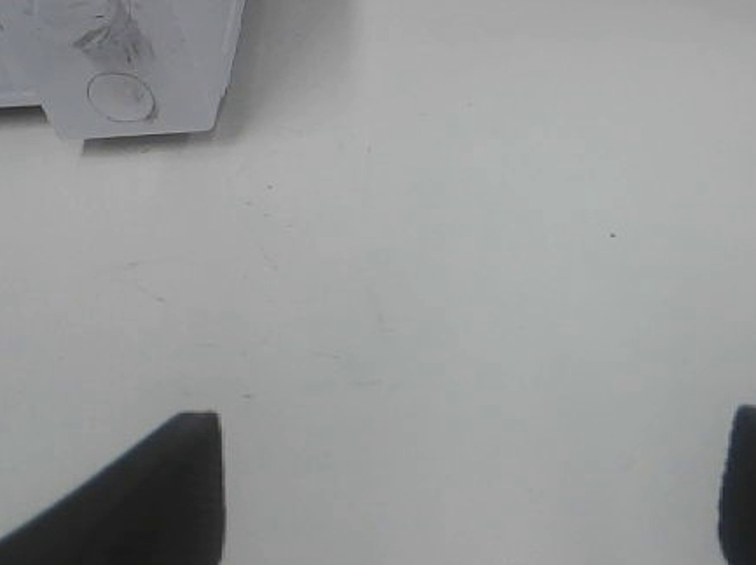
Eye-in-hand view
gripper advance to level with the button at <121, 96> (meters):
0.40
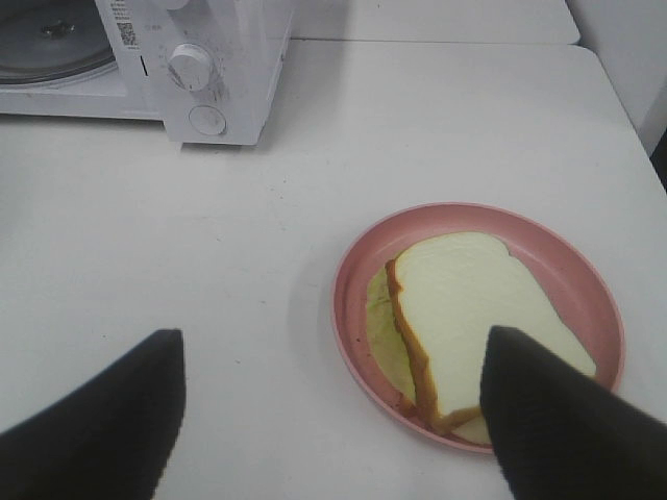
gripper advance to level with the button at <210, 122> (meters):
0.42
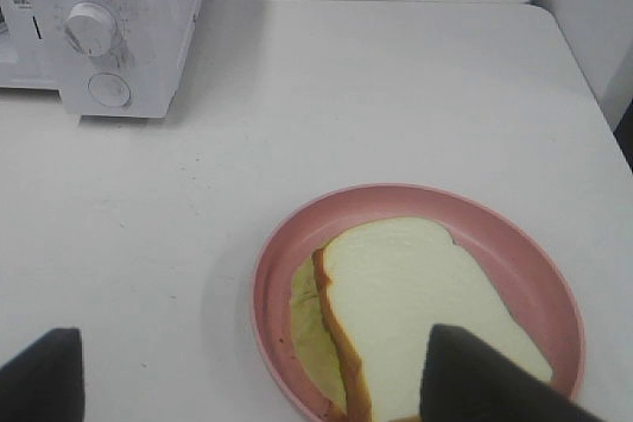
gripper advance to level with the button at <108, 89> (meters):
0.42
